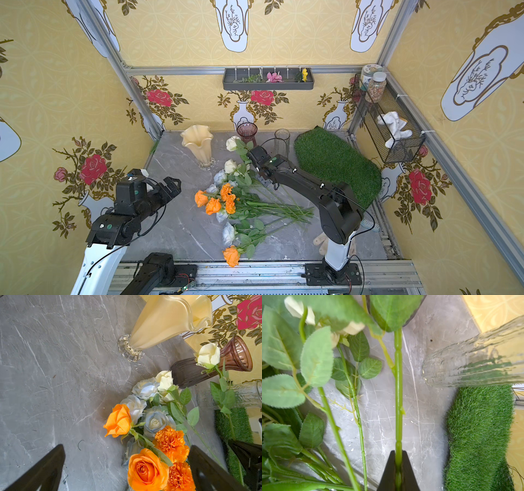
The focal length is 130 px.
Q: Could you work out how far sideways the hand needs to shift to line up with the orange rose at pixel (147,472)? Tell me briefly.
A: 1.6 inches right, more or less.
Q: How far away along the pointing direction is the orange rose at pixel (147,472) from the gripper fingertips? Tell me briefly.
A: Estimated 2.7 inches.
